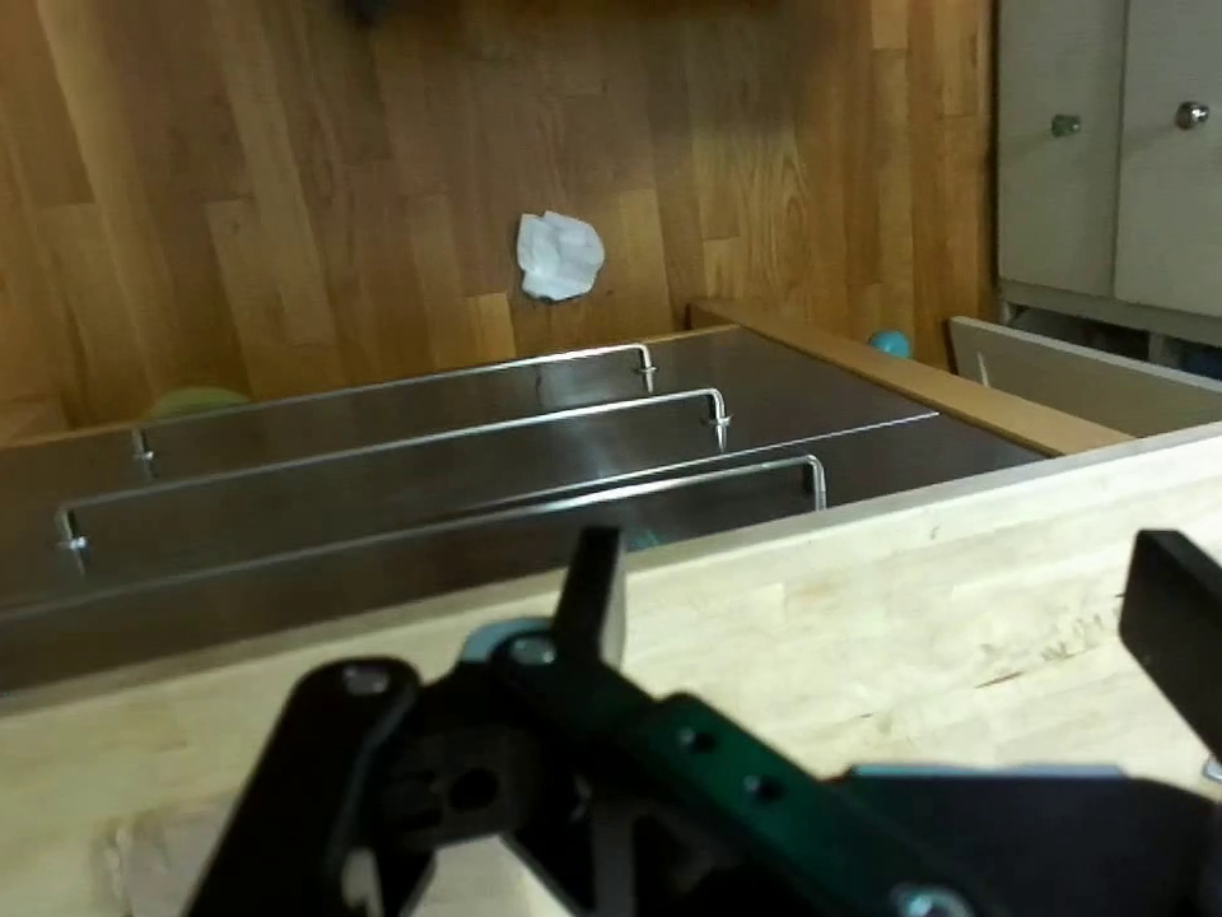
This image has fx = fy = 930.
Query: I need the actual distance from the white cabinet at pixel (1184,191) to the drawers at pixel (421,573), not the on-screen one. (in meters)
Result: 0.970 meters
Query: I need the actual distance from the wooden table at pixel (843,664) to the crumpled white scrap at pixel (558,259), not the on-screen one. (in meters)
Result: 0.868 meters
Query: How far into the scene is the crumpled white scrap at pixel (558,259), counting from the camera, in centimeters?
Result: 123.7 centimeters
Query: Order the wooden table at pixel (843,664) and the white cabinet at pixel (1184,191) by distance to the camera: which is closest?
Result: the wooden table
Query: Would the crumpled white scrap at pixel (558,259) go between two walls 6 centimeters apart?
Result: nope
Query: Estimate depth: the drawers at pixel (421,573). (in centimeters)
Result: 50.3 centimeters
